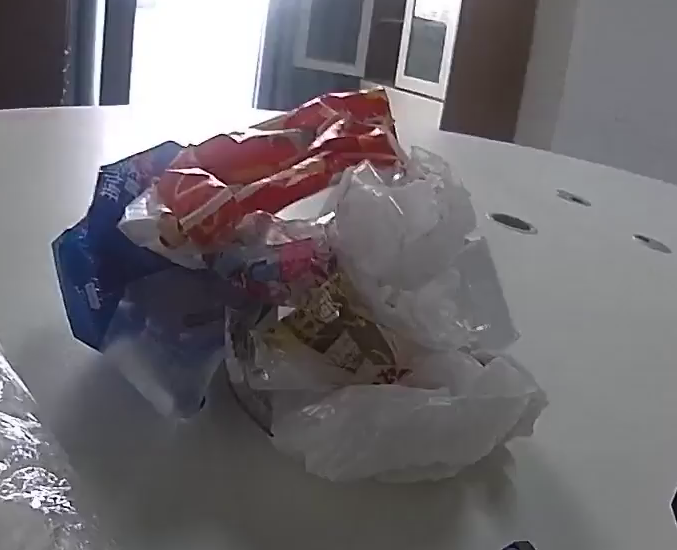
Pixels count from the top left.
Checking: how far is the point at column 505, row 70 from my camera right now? ~2.57 meters.
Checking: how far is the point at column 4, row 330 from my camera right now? ~0.33 meters.
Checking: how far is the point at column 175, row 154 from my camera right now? ~0.34 meters.
